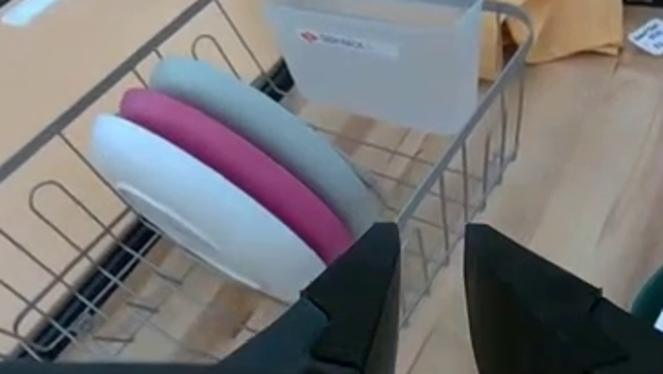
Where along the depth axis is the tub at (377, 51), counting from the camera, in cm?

44.6 centimeters

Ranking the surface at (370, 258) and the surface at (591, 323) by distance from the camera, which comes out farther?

the surface at (370, 258)

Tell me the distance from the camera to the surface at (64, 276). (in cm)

57.6 centimeters

